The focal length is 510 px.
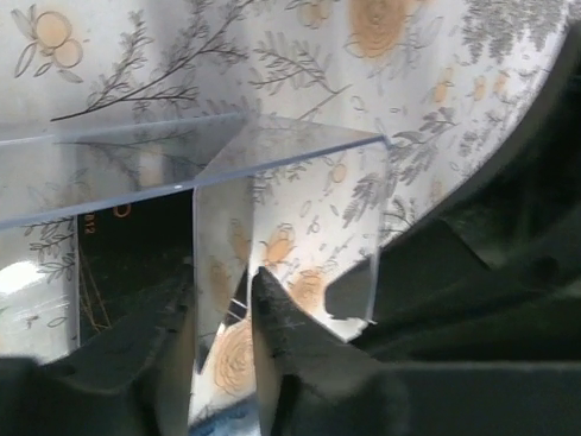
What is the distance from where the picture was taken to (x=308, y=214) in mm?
244

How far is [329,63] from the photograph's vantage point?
0.734ft

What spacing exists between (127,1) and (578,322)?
149mm

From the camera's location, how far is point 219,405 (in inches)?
9.32

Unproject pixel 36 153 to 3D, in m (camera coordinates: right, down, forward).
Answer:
(-0.070, -0.018, 0.132)

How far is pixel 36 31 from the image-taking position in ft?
0.43

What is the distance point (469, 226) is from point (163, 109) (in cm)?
10.7

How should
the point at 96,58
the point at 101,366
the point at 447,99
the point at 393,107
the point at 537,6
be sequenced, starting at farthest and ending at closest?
the point at 537,6 > the point at 447,99 > the point at 393,107 > the point at 96,58 > the point at 101,366

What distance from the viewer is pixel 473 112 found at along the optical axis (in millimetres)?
333

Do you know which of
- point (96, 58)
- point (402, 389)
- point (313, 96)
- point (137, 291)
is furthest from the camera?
point (313, 96)

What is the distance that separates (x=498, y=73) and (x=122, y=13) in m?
0.27

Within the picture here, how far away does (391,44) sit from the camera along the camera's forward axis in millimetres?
252

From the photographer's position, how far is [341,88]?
0.23 meters

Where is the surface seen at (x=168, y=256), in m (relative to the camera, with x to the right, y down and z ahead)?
(-0.044, 0.014, 0.179)

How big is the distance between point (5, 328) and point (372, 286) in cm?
12.3

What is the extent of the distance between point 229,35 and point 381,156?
12.0 cm

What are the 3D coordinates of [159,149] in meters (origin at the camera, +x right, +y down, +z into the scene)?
(-0.039, -0.020, 0.146)

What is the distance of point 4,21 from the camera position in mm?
126

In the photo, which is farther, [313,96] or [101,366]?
[313,96]

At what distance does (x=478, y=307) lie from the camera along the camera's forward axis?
0.13 m

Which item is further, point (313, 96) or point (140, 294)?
point (313, 96)

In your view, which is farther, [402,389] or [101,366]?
[101,366]

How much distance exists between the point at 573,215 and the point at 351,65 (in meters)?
0.14
